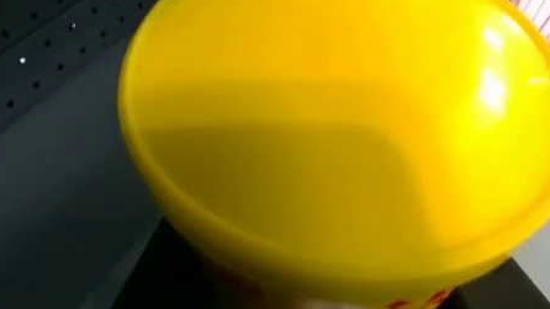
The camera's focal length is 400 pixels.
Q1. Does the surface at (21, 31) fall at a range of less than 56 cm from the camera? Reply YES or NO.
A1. YES

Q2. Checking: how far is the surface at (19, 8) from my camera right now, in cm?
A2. Approx. 30.2 cm

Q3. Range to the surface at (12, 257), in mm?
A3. Approx. 263 mm

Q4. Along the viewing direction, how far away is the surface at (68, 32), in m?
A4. Approx. 0.346 m

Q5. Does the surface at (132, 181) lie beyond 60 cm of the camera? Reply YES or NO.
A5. NO

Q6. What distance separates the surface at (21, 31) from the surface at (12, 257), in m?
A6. Approx. 0.168 m

